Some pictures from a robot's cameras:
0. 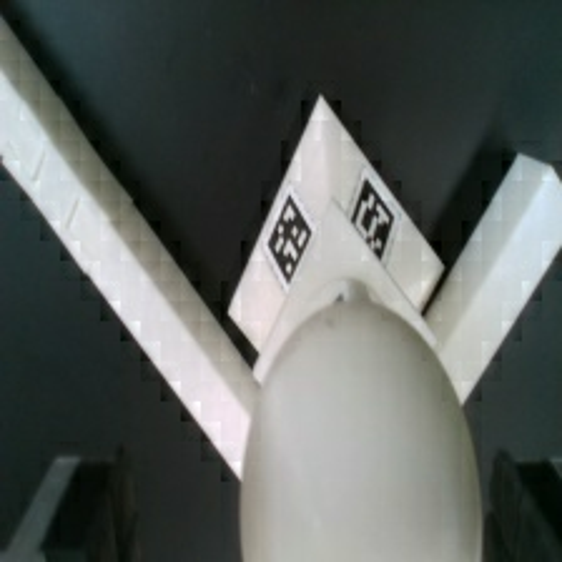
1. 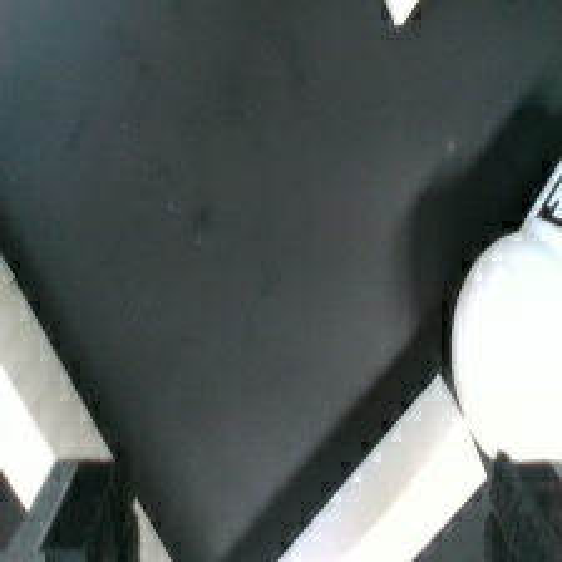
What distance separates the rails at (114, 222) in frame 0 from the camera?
8.1 inches, roughly.
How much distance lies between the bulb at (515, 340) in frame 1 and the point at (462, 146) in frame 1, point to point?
Around 2.3 inches.
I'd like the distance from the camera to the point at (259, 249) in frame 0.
About 8.5 inches.
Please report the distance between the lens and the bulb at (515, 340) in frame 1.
I'd say 6.4 inches.
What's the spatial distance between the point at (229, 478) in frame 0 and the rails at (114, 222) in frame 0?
Just about 4.4 inches.
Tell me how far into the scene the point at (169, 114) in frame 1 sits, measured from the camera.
7.2 inches.
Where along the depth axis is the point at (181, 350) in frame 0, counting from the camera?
I'd say 8.2 inches.
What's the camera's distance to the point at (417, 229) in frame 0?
I'd estimate 8.2 inches.
